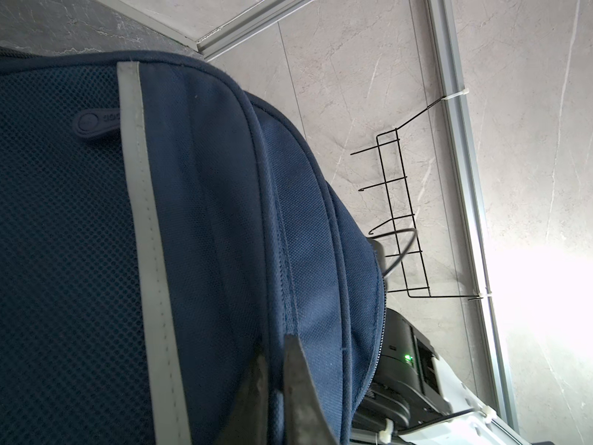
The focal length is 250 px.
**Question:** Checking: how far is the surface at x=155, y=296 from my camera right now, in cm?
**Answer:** Approximately 9.3 centimeters

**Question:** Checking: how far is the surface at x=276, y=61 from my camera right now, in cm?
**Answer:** Approximately 57.7 centimeters

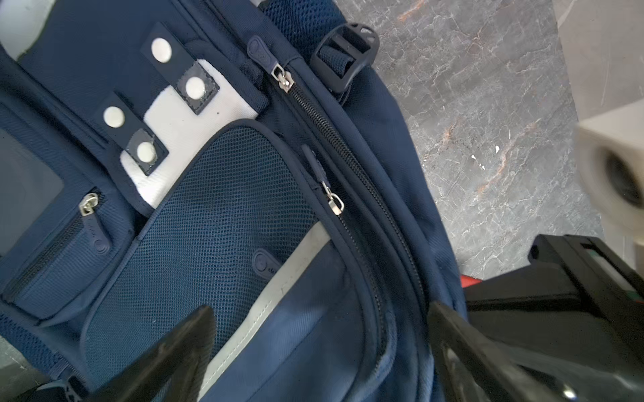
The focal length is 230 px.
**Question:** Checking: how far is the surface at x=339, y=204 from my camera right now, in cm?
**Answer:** Approximately 11.9 centimeters

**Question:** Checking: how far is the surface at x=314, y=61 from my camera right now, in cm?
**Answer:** Approximately 13.2 centimeters

